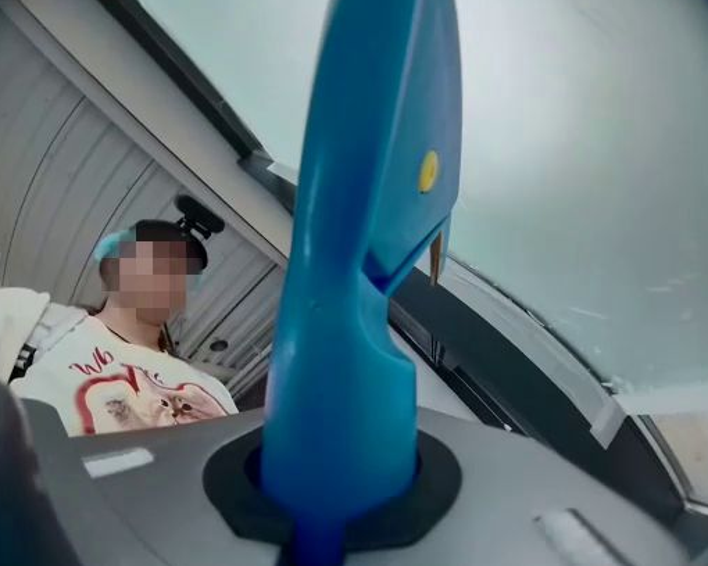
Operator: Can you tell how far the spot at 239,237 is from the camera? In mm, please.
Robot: 1767 millimeters
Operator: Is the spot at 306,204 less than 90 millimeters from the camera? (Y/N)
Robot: Y
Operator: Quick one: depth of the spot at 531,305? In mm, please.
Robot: 265 millimeters
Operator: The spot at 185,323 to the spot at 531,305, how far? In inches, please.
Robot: 103.7 inches
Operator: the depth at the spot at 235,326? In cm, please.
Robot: 233.2 centimeters
